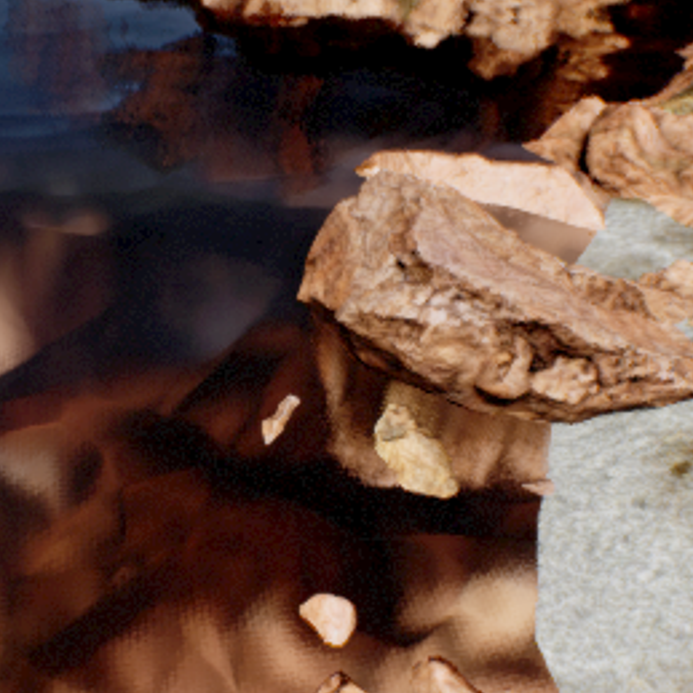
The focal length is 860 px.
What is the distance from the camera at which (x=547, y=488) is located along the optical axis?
11010 millimetres

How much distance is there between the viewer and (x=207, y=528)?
9.58m

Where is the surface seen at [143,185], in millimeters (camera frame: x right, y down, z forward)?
(-3963, -3034, 16228)

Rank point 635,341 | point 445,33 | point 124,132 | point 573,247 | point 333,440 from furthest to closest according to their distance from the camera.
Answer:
point 445,33 > point 124,132 > point 573,247 > point 635,341 > point 333,440

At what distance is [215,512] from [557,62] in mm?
20118

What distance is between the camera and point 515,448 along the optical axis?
1161cm

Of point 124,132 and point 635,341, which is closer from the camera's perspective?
point 635,341

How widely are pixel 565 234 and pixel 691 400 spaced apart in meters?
5.58

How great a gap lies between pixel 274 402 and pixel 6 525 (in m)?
3.93

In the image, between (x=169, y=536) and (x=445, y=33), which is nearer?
(x=169, y=536)

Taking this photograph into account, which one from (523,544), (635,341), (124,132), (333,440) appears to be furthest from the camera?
(124,132)

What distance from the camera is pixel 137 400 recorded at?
11195mm

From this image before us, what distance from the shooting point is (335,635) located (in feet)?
28.5

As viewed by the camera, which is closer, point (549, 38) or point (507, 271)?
point (507, 271)

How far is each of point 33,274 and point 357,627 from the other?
7963 mm

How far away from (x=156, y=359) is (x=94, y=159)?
6724mm

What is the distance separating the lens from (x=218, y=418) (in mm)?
11138

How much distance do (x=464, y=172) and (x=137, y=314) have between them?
7.88 m

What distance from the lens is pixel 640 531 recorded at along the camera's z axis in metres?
10.3

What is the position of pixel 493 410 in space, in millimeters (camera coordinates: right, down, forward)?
(1950, 925, 12086)

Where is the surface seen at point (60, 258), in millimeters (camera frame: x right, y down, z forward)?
(-4795, -1436, 13820)

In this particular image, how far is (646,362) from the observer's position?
1152 cm

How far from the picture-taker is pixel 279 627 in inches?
342
